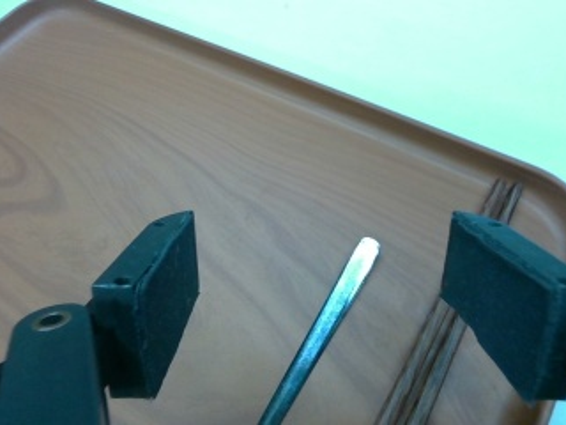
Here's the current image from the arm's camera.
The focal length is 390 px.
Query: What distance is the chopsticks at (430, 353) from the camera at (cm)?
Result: Somewhere near 14.1 cm.
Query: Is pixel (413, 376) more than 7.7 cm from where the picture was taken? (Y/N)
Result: Y
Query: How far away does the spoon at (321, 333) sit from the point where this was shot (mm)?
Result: 150 mm.
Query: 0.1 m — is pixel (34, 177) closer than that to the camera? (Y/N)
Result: N
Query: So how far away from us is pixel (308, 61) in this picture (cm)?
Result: That's 22.6 cm.
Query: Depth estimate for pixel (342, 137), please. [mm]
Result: The camera is 193 mm from pixel (342, 137).
